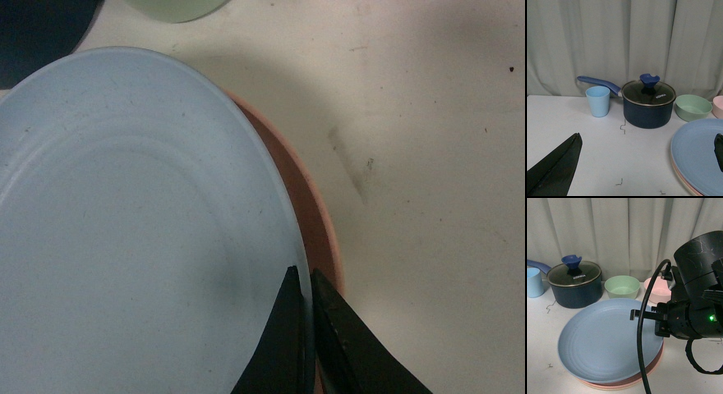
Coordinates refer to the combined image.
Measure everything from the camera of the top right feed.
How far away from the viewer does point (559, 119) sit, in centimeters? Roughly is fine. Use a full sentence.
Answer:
The depth of point (559, 119) is 54 cm.
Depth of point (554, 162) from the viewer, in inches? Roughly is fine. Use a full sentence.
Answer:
Point (554, 162) is at a depth of 3 in.
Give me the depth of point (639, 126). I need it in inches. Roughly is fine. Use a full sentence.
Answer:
From the viewpoint of this photo, point (639, 126) is 20 in away.
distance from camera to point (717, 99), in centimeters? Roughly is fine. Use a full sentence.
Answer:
Measured from the camera, point (717, 99) is 58 cm away.
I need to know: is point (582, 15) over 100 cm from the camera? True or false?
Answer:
False.
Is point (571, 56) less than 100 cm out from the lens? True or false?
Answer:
True.
